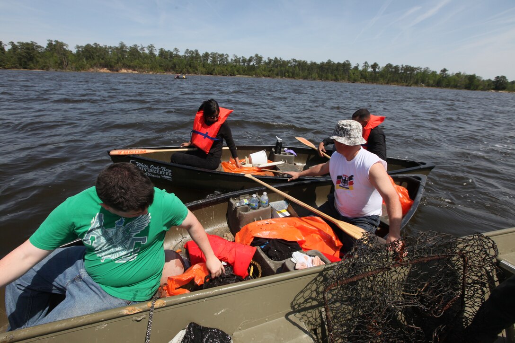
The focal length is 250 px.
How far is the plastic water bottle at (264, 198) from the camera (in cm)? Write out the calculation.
Opposite edges: (264, 191), (264, 207)
Physical span ≈ 23.9 cm
Span in pixels = 207 − 191 = 16 px
Distance = focal length × physical span / span in pixels = 250 × 23.9 / 16 = 373.4 cm
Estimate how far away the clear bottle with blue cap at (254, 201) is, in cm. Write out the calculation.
Opposite edges: (254, 193), (254, 209)
Physical span ≈ 23.2 cm
Span in pixels = 209 − 193 = 16 px
Distance = focal length × physical span / span in pixels = 250 × 23.2 / 16 = 362.5 cm
